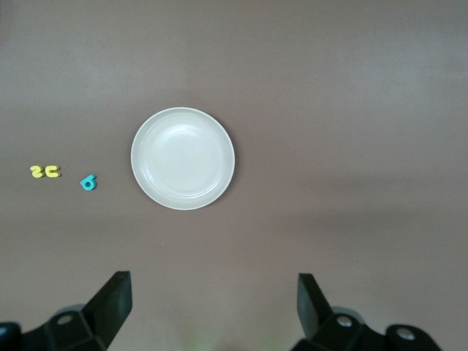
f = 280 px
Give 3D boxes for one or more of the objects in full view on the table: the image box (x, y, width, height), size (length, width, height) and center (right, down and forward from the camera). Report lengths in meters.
- white plate: [131, 107, 104, 103]; [0.193, 0.192, 0.020]; [-0.098, -0.030, 0.555] m

